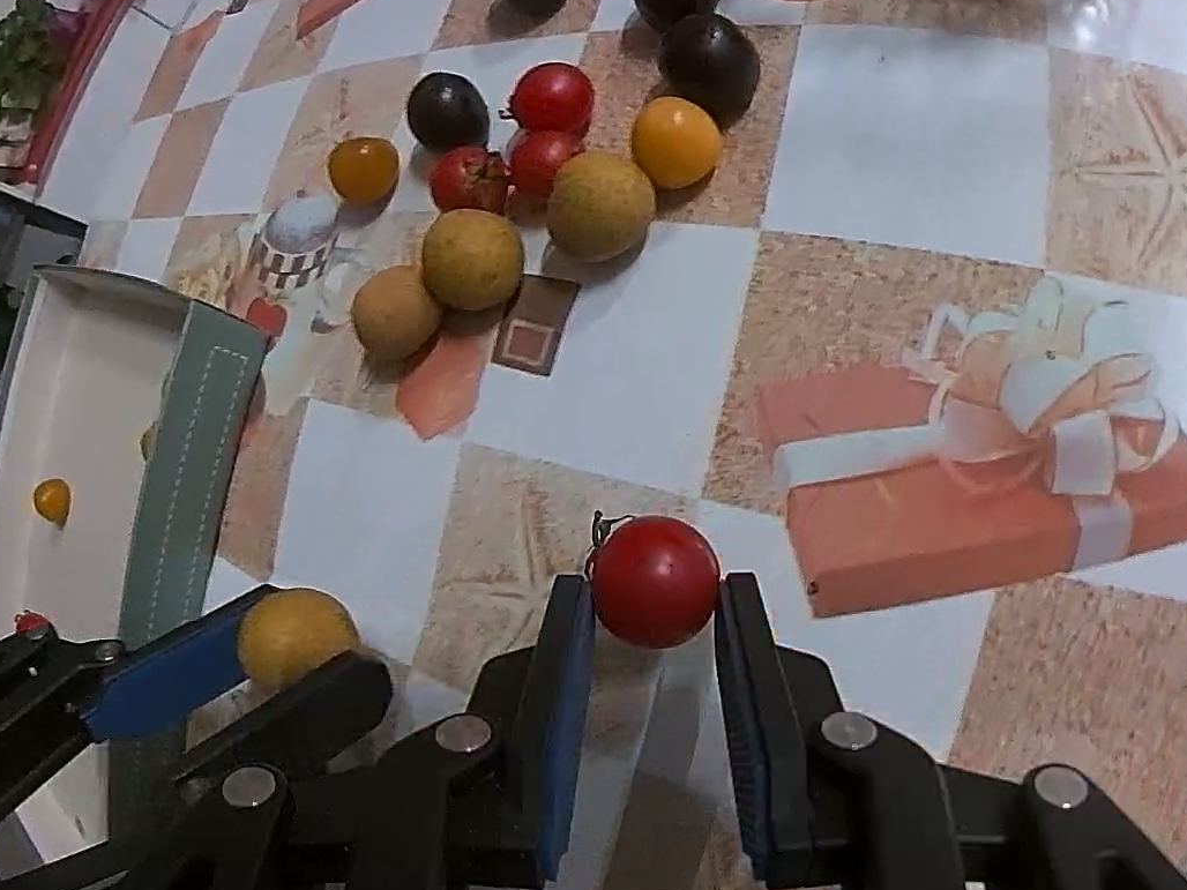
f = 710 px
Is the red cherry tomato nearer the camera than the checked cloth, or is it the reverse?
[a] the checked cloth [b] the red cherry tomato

b

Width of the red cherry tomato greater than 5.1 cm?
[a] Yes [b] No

b

